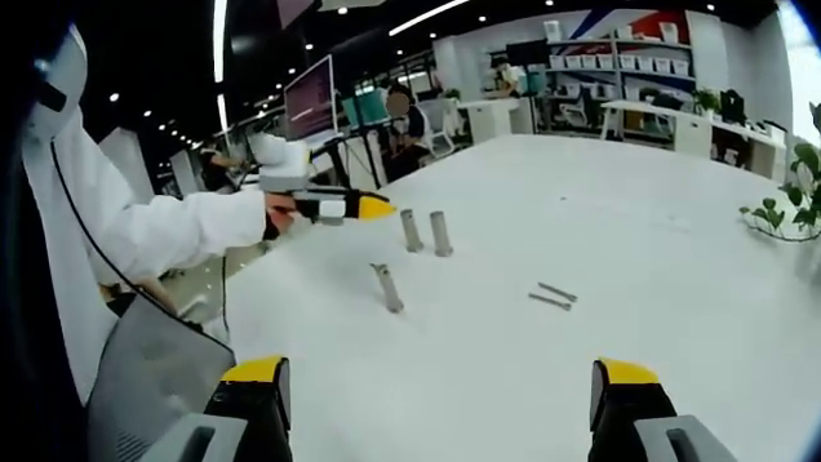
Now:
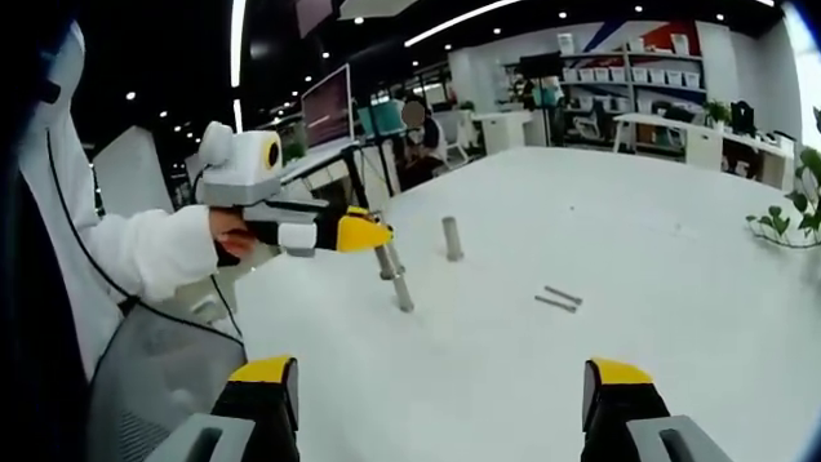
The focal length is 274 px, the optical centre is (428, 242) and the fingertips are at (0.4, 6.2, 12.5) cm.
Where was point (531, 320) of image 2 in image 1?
[524, 317]
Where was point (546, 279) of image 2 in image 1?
[539, 275]
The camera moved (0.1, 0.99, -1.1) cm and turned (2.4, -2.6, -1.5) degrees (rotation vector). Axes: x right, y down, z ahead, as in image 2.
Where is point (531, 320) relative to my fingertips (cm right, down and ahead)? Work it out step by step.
In image 1: (524, 317)
Lens distortion: small
With the camera's turn undone = (524, 317) rotated by (-2.4, 2.6, 1.5) degrees = (537, 334)
Disparity in y = 334 - 320 = 14 px
Pixels from centre = 334 - 242 = 92 px
Depth = (focal length × move down - pixels from centre × move ahead) / disparity = (274 × 0.99 - 92 × (-1.1)) / 14 = (271.26 - (-101.2)) / 14 = 372.46 / 14 = 26.6 cm
Right of the camera ≈ 10.8 cm
Down from the camera ≈ 8.1 cm
Offset = (right, down, depth) - fingertips = (10.8, 8.1, 26.6) - (0.4, 6.2, 12.5) = (10.4, 1.9, 14.1) cm
Would closing now pinch that exact spot? no
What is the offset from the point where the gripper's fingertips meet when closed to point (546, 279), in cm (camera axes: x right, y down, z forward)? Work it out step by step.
In image 1: (539, 275)
Lens distortion: too large to triangulate
Estimated depth ≈ 32.2 cm
Right of the camera ≈ 15.0 cm
Down from the camera ≈ 4.6 cm
Offset = (right, down, depth) - fingertips = (15.0, 4.6, 32.2) - (0.4, 6.2, 12.5) = (14.6, -1.6, 19.7) cm
Would closing now pinch that exact spot? no
